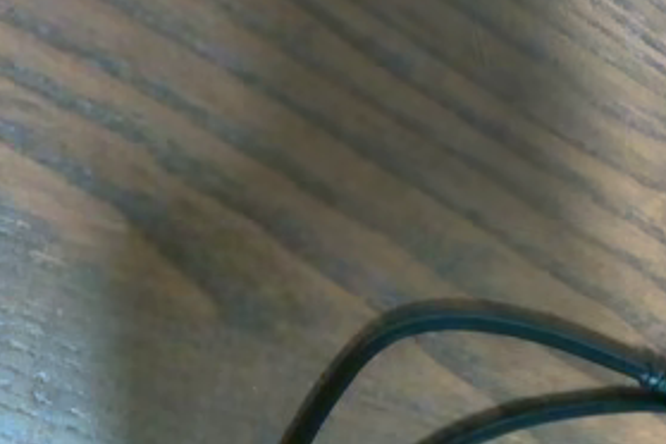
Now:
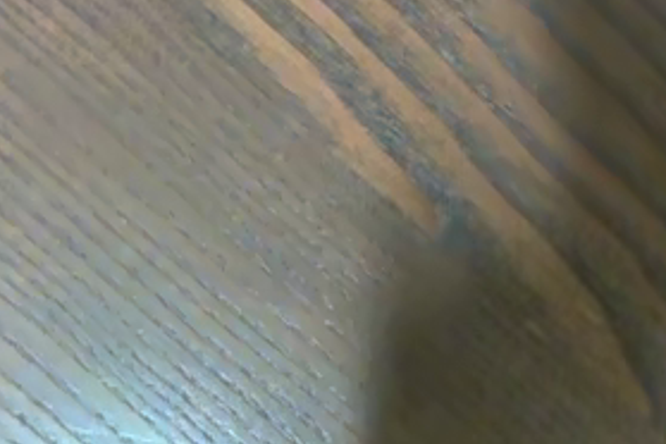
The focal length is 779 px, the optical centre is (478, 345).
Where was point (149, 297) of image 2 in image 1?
out of view
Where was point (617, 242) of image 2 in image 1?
[115, 138]
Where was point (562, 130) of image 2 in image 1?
[2, 25]
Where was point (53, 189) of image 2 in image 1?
out of view
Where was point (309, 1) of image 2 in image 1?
out of view
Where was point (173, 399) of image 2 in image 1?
out of view
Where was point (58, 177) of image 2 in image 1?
out of view
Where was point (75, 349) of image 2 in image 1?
out of view
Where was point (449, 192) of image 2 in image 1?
out of view
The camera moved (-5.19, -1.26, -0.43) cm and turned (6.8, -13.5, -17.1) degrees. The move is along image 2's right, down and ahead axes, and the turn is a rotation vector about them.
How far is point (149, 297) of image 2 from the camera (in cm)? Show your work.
Match in image 1: out of view, so can't triangulate
Depth ≈ 15.5 cm
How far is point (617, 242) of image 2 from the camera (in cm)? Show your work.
Match in image 1: (115, 138)
Lens distortion: small
Without the rotation = (115, 138) rotated by (-6.8, 13.5, 17.1) degrees = (379, 182)
Disparity in x = 379 - 617 = -238 px
Pixels from centre = 379 - 478 = -99 px
Depth = (focal length × move right - pixels from centre × move ahead) / disparity = (779 × (-5.19) - (-99) × (-0.43)) / (-238) = (-4043.01 - 42.57) / (-238) = -4085.58 / (-238) = 17.2 cm
